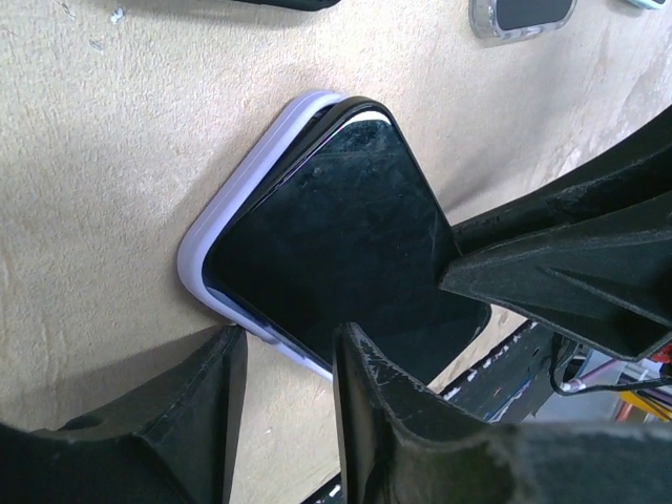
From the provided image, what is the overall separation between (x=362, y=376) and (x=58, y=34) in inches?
3.77

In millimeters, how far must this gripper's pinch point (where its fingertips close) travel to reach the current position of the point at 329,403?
75

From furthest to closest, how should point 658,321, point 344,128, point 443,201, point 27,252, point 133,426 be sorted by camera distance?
point 443,201
point 658,321
point 344,128
point 27,252
point 133,426

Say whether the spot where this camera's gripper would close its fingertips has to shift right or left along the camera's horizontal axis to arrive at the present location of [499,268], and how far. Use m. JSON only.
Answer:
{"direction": "right", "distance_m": 0.075}

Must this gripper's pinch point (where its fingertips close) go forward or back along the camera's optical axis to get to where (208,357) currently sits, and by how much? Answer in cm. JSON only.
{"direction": "back", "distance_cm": 4.2}

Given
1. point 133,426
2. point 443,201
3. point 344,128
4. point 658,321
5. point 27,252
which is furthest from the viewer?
point 443,201

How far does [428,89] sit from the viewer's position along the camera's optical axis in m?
0.180

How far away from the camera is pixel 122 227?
0.113m

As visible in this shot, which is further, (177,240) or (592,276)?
(592,276)

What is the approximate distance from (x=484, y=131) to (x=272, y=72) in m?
0.128

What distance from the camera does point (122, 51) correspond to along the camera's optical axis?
100 mm

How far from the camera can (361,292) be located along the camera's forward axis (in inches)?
6.08

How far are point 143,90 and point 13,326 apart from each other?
64 millimetres

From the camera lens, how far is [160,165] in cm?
11.5

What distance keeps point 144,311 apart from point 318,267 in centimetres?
5.2

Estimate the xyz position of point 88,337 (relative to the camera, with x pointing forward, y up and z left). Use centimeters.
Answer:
(11.7, -2.3, 6.6)

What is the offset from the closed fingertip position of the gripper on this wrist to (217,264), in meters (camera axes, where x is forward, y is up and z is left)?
(-0.027, 0.023, 0.017)

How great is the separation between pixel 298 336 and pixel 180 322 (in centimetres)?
3.8

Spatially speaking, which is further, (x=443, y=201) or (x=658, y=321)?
(x=443, y=201)

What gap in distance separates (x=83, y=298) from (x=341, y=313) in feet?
0.258

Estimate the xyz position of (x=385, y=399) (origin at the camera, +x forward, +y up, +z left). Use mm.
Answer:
(84, -27, -9)

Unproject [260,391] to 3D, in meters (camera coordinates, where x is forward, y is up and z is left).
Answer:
(0.172, -0.053, 0.029)

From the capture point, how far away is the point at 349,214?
136 mm

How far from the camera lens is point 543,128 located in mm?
262

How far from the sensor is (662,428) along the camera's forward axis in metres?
0.034

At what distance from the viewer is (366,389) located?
0.089 metres
